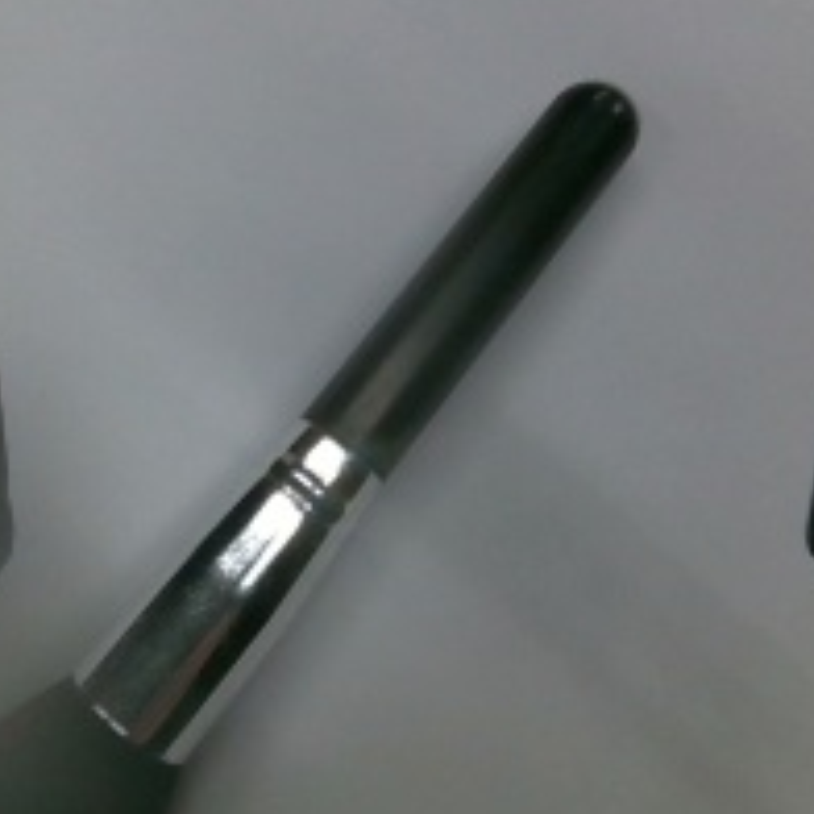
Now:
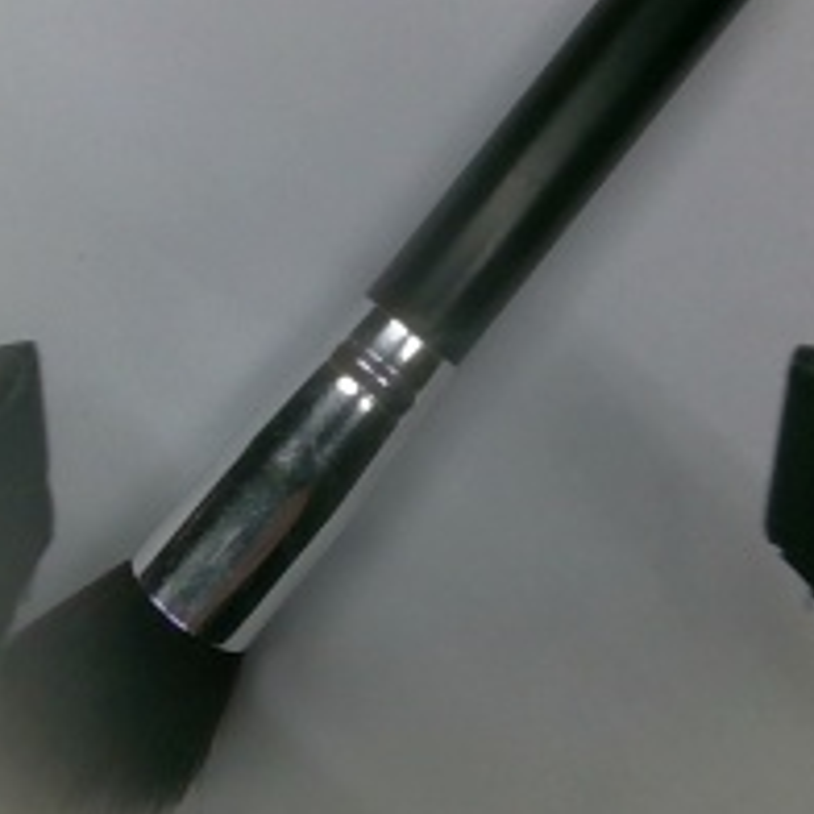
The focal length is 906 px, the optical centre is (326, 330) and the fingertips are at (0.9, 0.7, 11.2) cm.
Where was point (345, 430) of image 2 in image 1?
[281, 537]
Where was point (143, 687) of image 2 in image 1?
[85, 797]
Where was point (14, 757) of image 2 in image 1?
out of view
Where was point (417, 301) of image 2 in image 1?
[346, 421]
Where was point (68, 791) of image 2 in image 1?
out of view
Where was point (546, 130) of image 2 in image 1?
[451, 280]
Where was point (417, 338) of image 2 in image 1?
[346, 453]
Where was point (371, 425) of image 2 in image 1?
[304, 535]
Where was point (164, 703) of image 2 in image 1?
[105, 813]
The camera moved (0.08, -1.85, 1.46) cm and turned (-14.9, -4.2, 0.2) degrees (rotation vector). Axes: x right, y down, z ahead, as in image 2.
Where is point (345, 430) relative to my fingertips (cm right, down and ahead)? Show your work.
Same point in image 1: (281, 537)
Lens distortion: small
With the camera's turn undone = (281, 537) rotated by (14.9, 4.2, -0.2) degrees = (348, 298)
Parallax in y = 298 - 430 = -132 px
Pixels from centre = 298 - 330 = -32 px
Depth = (focal length · move down - pixels from centre · move ahead) / parallax = (906 · (-1.85) - (-32) · 1.46) / (-132) = (-1676.1 - (-46.72)) / (-132) = -1629.38 / (-132) = 12.3 cm
Right of the camera = (x - centre x) · depth / focal length = (345 - 326) · 12.3 / 906 = 0.3 cm
Down from the camera = (y - centre y) · depth / focal length = (430 - 330) · 12.3 / 906 = 1.4 cm
Offset = (right, down, depth) - fingertips = (0.3, 1.4, 12.3) - (0.9, 0.7, 11.2) = (-0.6, 0.7, 1.1) cm
Between the fingers? maybe
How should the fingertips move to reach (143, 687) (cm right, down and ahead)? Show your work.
Same point in image 1: (85, 797)
Lens distortion: small
With the camera's turn undone = (85, 797) rotated by (14.9, 4.2, -0.2) degrees = (174, 525)
Parallax in y = 525 - 687 = -162 px
Pixels from centre = 525 - 330 = 195 px
Depth = (focal length · move down - pixels from centre · move ahead) / parallax = (906 · (-1.85) - 195 · 1.46) / (-162) = (-1676.1 - 284.7) / (-162) = -1960.8 / (-162) = 12.1 cm
Right of the camera = (x - centre x) · depth / focal length = (143 - 326) · 12.1 / 906 = -2.4 cm
Down from the camera = (y - centre y) · depth / focal length = (687 - 330) · 12.1 / 906 = 4.8 cm
Offset = (right, down, depth) - fingertips = (-2.4, 4.8, 12.1) - (0.9, 0.7, 11.2) = (-3.3, 4.1, 0.9) cm
Between the fingers? no
